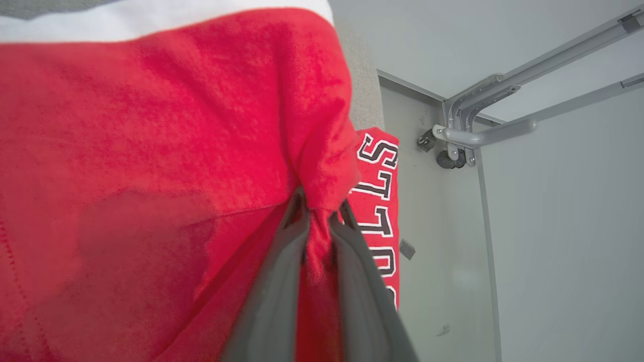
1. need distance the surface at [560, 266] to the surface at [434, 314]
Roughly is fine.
around 12 in
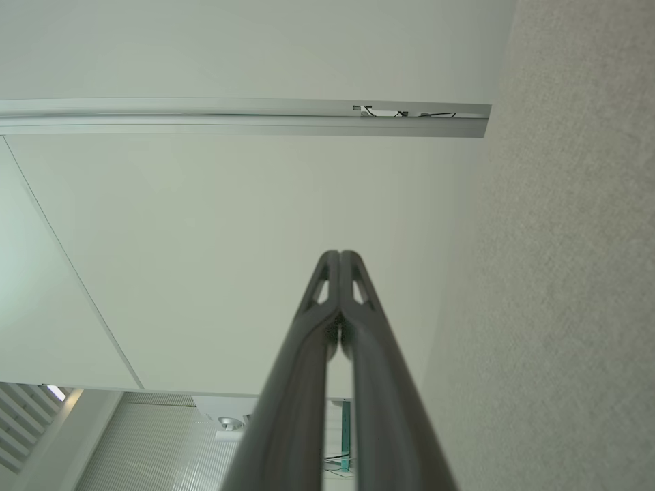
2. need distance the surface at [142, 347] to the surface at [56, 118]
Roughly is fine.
around 29 in
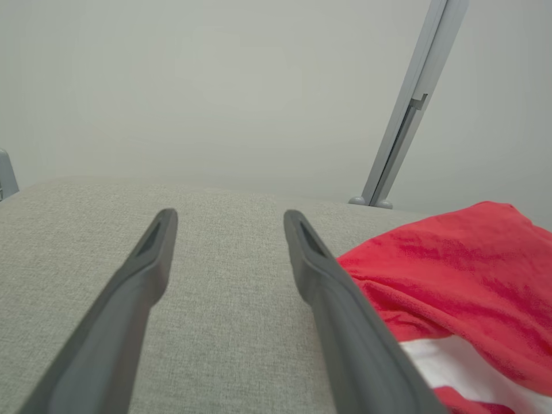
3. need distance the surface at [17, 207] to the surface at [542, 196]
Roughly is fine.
around 43 in
